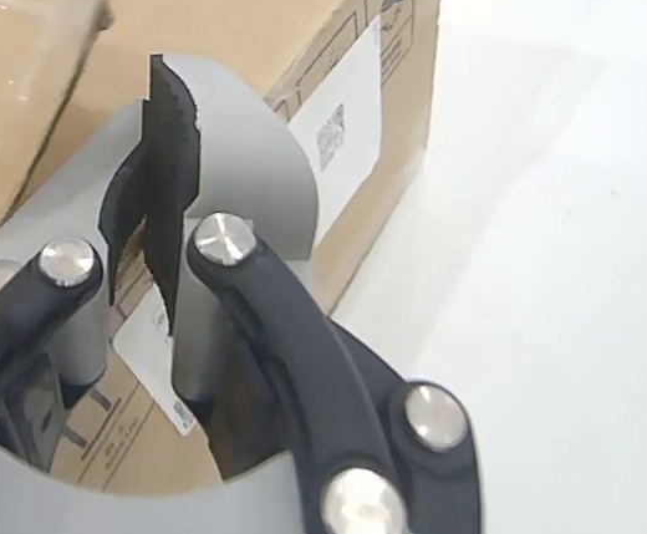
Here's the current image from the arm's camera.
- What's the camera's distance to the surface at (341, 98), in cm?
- About 18.9 cm from the camera.
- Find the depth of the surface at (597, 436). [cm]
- Depth: 28.0 cm.
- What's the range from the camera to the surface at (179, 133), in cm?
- 10.2 cm or so.
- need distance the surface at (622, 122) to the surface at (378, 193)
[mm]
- It's about 141 mm.
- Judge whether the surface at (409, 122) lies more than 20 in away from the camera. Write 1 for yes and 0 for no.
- 0
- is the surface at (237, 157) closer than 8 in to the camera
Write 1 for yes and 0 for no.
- 1
